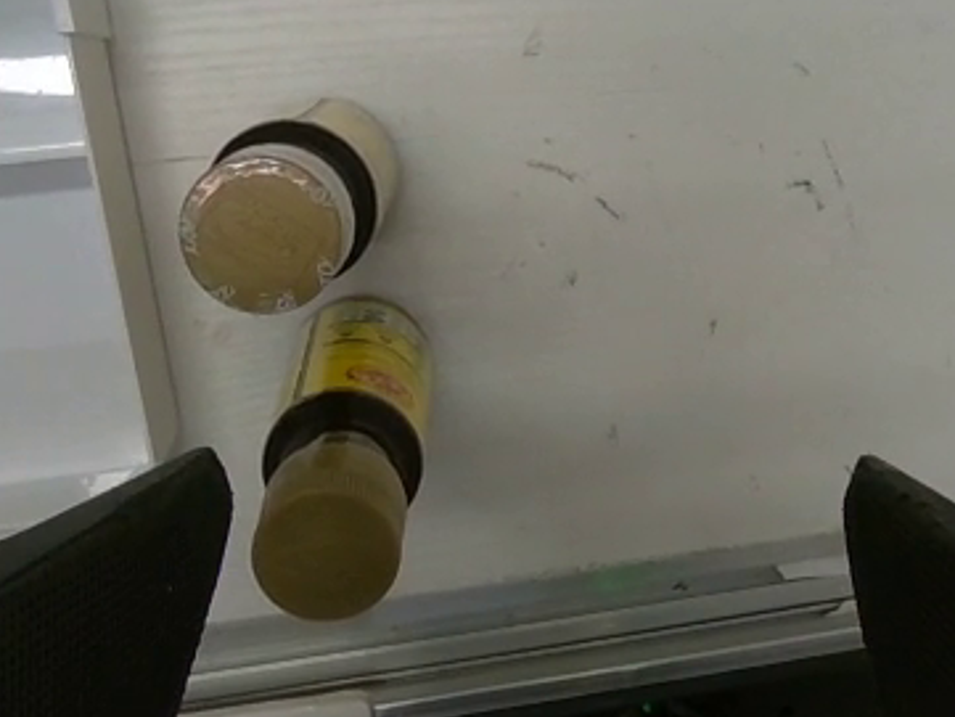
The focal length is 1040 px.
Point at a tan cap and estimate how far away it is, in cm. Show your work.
Pixel: (332, 519)
Endpoints: (316, 617), (342, 436)
Apparent size = √((342 − 316)² + (617 − 436)²) = 183 px
Real size ≈ 3.7 cm
Distance from the camera = focal length × real size / apparent size = 1040 × 3.7 / 183 = 21.0 cm
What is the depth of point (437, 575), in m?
0.360
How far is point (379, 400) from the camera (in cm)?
24.1
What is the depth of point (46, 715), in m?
0.099
